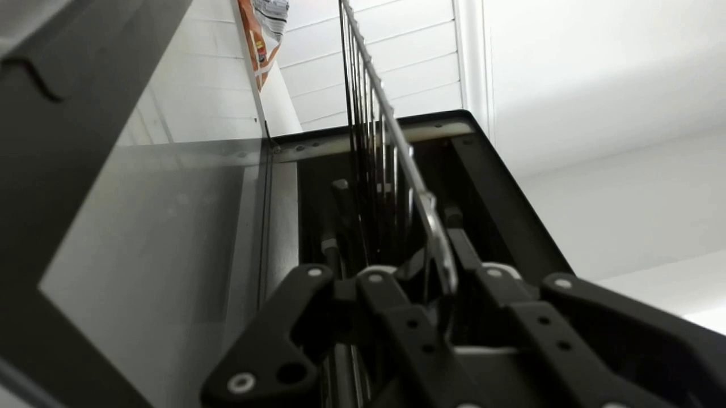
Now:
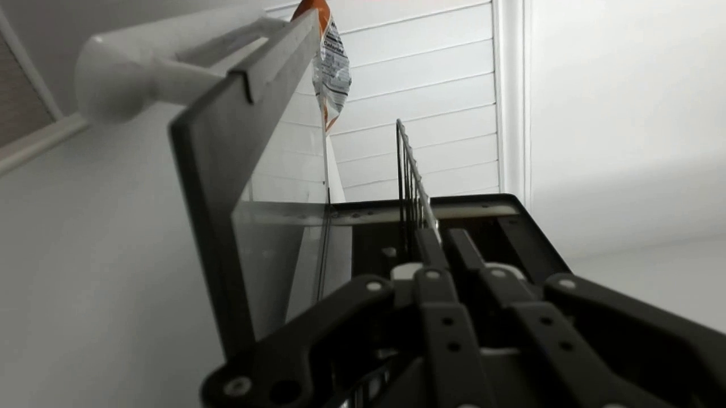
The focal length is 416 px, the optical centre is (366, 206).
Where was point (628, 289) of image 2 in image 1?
[586, 199]
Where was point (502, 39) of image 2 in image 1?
out of view
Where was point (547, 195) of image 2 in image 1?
[510, 111]
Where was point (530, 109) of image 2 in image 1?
[489, 25]
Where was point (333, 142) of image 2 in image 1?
[289, 74]
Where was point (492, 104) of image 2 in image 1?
[450, 21]
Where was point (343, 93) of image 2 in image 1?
[281, 19]
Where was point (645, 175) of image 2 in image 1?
[603, 86]
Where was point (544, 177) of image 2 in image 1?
[506, 96]
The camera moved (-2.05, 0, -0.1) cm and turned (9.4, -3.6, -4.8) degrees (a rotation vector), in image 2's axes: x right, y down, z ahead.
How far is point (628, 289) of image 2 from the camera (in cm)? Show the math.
Match in image 1: (586, 199)
Lens distortion: small
With the camera's turn undone = (586, 199) rotated by (-9.4, 3.6, 4.8) degrees = (621, 289)
Parallax in x = 621 - 628 = -7 px, too small to triangulate
Depth ≈ 117.0 cm
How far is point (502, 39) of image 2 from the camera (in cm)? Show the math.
Match in image 1: out of view, so can't triangulate
Depth ≈ 99.5 cm
